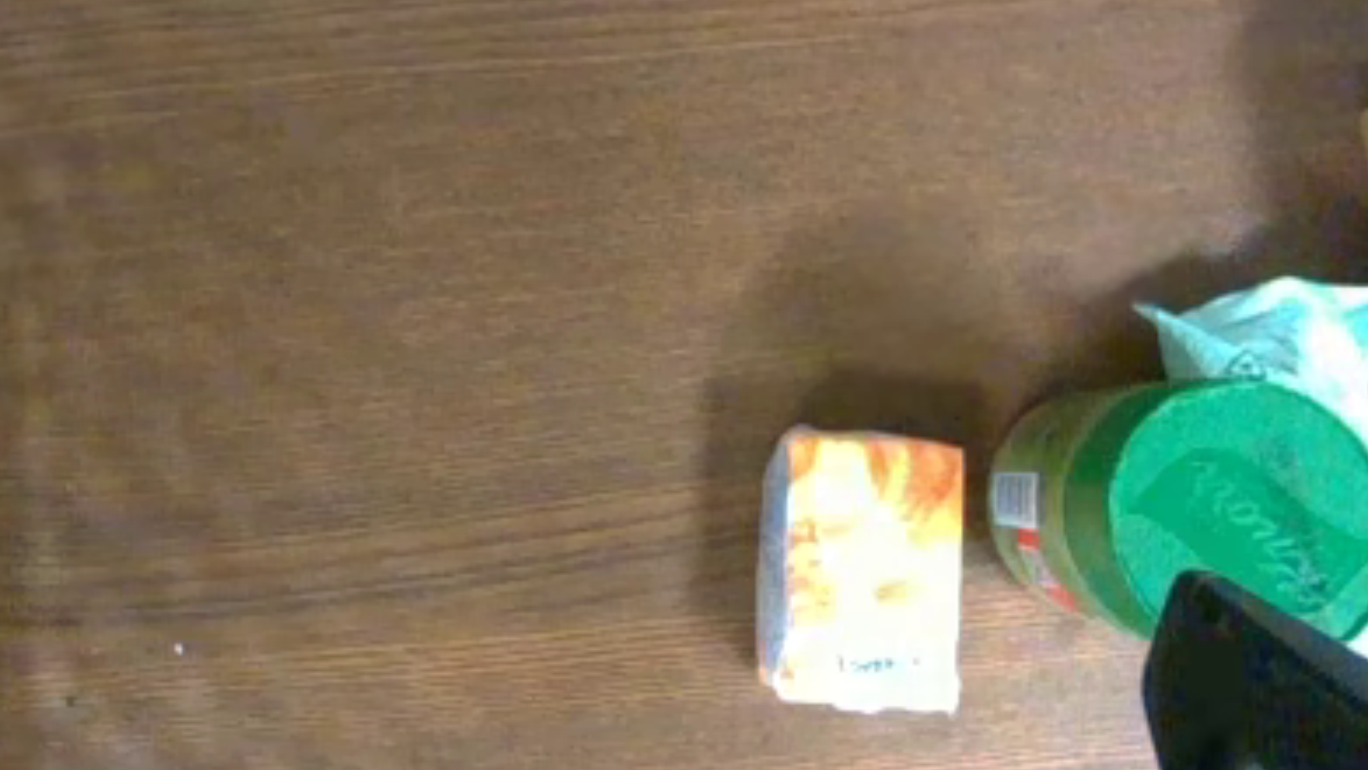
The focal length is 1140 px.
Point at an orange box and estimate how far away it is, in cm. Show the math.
Location: (865, 561)
Opposite edges: (856, 712), (863, 432)
Size in pixels = sqrt((863 - 856)^2 + (712 - 432)^2) = 280 px
True size ≈ 7.7 cm
Depth = focal length * true size / size in pixels = 1140 * 7.7 / 280 = 31.4 cm
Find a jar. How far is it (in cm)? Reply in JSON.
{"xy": [1233, 505], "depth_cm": 26.4}
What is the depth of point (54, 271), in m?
0.375
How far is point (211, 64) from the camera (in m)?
0.385
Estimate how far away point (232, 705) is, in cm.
34.8
